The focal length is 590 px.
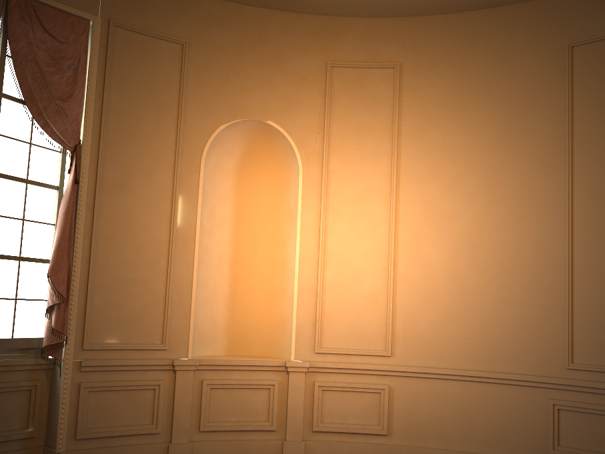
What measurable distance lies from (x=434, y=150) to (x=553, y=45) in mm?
1371

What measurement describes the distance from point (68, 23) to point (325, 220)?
9.05ft

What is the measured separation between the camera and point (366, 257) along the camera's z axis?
557 cm

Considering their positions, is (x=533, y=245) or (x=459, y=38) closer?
(x=533, y=245)

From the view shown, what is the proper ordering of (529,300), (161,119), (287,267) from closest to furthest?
(529,300) < (161,119) < (287,267)

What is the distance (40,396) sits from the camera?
4884 mm

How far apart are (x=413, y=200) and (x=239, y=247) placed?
1.79m

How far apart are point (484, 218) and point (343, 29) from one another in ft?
7.61

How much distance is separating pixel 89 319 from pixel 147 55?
93.4 inches

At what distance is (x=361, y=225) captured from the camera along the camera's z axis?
562 centimetres

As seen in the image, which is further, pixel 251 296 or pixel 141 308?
pixel 251 296

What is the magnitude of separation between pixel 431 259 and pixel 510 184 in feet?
3.20

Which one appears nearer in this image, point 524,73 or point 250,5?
point 524,73

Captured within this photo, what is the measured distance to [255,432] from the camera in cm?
533

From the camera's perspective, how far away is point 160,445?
16.6ft

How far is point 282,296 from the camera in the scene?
5.77 metres

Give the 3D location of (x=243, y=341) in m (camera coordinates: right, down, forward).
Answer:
(-0.59, 1.14, 5.85)

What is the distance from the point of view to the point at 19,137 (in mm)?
4822

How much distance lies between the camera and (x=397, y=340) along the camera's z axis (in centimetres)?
541

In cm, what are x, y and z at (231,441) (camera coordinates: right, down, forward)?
(-64, 192, 526)

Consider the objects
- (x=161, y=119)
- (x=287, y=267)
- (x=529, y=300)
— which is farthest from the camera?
(x=287, y=267)

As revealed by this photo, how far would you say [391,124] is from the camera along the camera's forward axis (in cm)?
571

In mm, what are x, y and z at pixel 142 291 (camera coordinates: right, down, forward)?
(-1381, 561, 5164)
